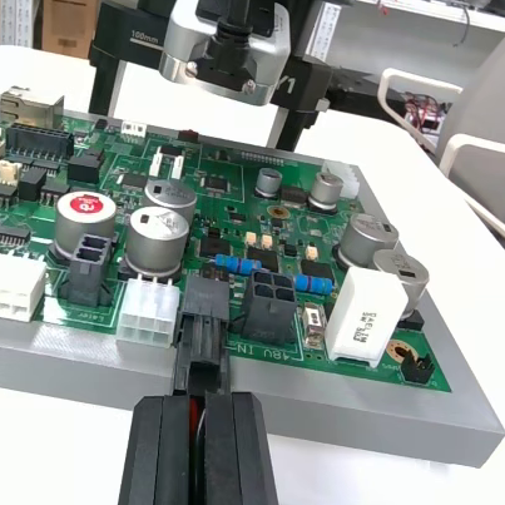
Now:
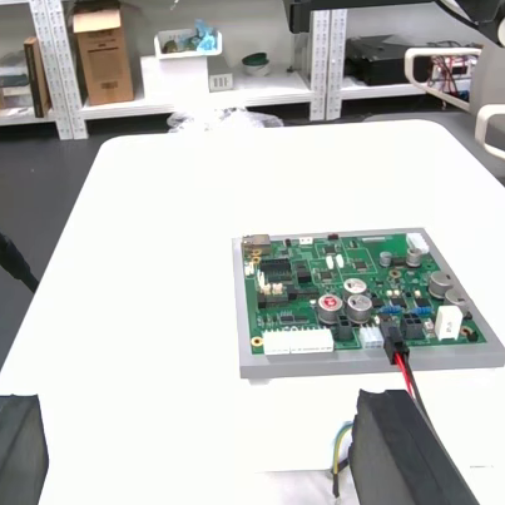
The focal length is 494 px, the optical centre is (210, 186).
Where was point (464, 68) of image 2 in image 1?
[435, 123]
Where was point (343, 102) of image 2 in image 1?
hidden
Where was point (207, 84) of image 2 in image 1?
hidden
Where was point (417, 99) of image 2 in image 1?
hidden
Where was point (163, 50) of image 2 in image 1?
hidden
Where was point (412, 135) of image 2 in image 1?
[373, 138]
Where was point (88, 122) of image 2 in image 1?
hidden
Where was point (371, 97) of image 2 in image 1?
hidden
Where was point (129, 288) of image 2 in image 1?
out of view
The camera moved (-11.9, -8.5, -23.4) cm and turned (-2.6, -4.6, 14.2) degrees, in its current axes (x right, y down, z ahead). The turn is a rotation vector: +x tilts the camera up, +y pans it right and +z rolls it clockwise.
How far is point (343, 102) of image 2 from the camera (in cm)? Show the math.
In image 1: hidden, so can't triangulate
Estimated depth: about 263.6 cm
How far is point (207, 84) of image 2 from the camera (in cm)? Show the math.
In image 1: hidden, so can't triangulate
Estimated depth: about 255.2 cm
